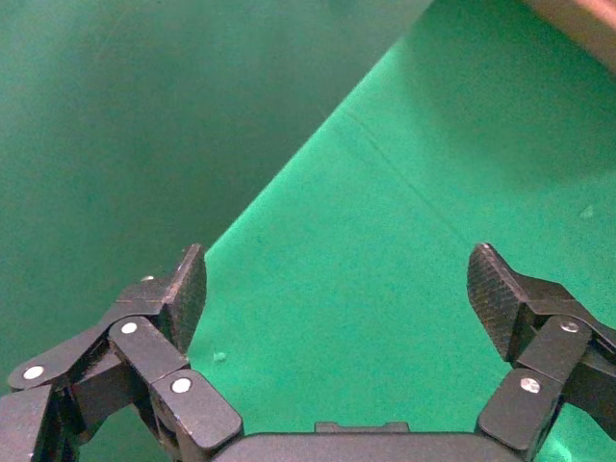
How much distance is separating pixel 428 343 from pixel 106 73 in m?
0.461

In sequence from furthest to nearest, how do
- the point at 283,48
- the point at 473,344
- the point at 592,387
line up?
the point at 283,48 > the point at 473,344 > the point at 592,387

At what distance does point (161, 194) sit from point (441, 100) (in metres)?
0.297

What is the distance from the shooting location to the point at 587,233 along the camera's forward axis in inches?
10.26

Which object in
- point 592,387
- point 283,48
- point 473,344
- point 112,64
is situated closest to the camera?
point 592,387

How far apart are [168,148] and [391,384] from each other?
31.9 cm

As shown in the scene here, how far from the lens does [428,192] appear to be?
30.9cm

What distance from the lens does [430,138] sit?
30.8 cm

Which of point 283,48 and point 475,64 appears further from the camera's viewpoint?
point 283,48

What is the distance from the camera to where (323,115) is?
353 mm

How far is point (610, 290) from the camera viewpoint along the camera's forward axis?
0.832 feet

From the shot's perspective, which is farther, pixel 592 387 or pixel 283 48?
pixel 283 48

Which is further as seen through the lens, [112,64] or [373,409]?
[112,64]

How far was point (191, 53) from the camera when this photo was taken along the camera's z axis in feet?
1.402

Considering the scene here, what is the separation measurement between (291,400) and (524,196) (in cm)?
24.8

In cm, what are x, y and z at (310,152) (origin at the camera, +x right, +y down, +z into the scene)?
(0.2, -6.6, 35.6)

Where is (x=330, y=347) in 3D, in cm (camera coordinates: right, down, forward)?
(1.9, 9.7, 34.5)

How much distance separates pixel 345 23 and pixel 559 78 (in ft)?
0.552

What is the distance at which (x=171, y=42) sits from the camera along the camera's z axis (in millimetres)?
440

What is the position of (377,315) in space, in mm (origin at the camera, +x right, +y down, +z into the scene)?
(55, 66, 327)

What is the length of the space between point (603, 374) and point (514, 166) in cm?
21.3

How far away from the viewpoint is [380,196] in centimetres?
32.6

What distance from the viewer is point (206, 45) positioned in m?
0.418
